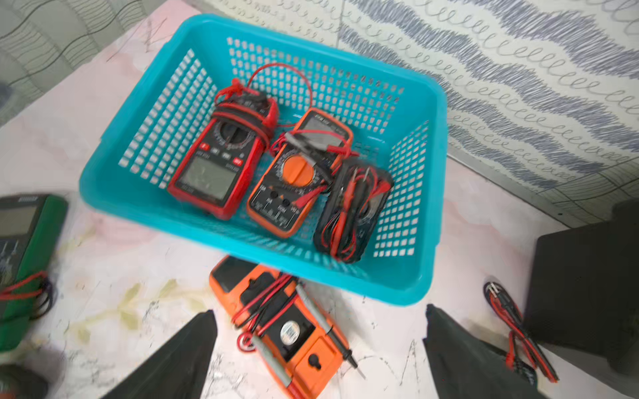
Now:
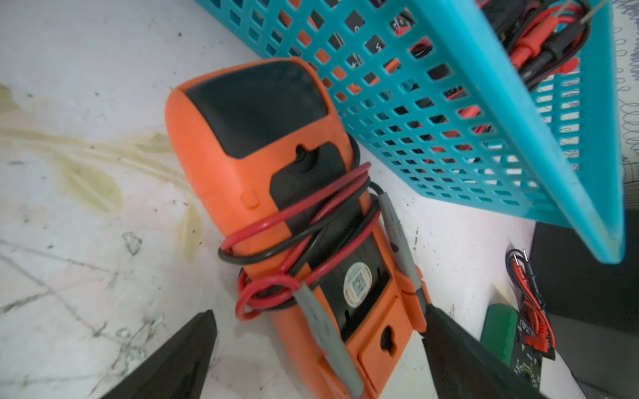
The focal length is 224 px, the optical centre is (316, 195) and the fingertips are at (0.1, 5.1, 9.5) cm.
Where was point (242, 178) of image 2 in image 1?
[230, 298]
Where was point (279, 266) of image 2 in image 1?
[247, 328]
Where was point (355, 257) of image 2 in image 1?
[287, 319]
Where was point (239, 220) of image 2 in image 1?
[233, 313]
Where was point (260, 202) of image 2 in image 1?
[237, 305]
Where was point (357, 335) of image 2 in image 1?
[293, 359]
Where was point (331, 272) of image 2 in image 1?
[271, 328]
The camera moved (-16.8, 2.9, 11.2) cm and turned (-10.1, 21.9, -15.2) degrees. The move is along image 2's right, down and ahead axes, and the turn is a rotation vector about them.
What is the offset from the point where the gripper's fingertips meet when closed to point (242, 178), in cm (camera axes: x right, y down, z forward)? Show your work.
In image 1: (230, 298)
Lens distortion: small
With the camera's turn undone = (230, 298) rotated by (10.1, -21.9, 15.2) degrees = (92, 231)
Parallax in x = 92 - 242 = -150 px
Pixels from centre = 92 - 316 = -224 px
Depth = (focal length * move right - pixels from centre * move ahead) / parallax = (224 * (-16.8) - (-224) * 11.2) / (-150) = (-3763.2 - (-2508.8)) / (-150) = -1254.4 / (-150) = 8.4 cm
Right of the camera = (x - centre x) * depth / focal length = (242 - 316) * 8.4 / 224 = -2.8 cm
Down from the camera = (y - centre y) * depth / focal length = (178 - 195) * 8.4 / 224 = -0.6 cm
Offset = (right, down, depth) - fingertips = (-2.8, -0.6, 8.4) - (0.1, 5.1, 9.5) = (-2.9, -5.7, -1.1) cm
Between the fingers? no
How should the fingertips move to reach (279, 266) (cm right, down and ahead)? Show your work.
In image 1: (247, 328)
Lens distortion: small
With the camera's turn undone = (247, 328) rotated by (10.1, -21.9, 15.2) degrees = (111, 267)
Parallax in x = 111 - 279 = -168 px
Pixels from centre = 111 - 316 = -205 px
Depth = (focal length * move right - pixels from centre * move ahead) / parallax = (224 * (-16.8) - (-205) * 11.2) / (-168) = (-3763.2 - (-2296)) / (-168) = -1467.2 / (-168) = 8.7 cm
Right of the camera: about -1.4 cm
Down from the camera: about 2.6 cm
Offset = (right, down, depth) - fingertips = (-1.4, 2.6, 8.7) - (0.1, 5.1, 9.5) = (-1.5, -2.5, -0.8) cm
Between the fingers? no
